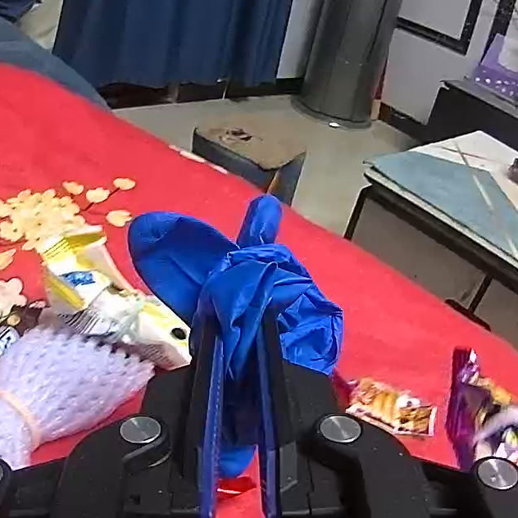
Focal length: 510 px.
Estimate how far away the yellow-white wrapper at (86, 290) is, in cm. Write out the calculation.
Actual span ~ 7.3 cm
Edges: (45, 244), (144, 356)
Span in pixels = sqrt((144 - 45)**2 + (356 - 244)**2) = 149 px
Depth = focal length * actual span / span in pixels = 510 * 7.3 / 149 = 25.0 cm
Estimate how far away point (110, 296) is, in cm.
23.5
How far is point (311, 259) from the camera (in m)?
0.365
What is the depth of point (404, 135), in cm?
251.4
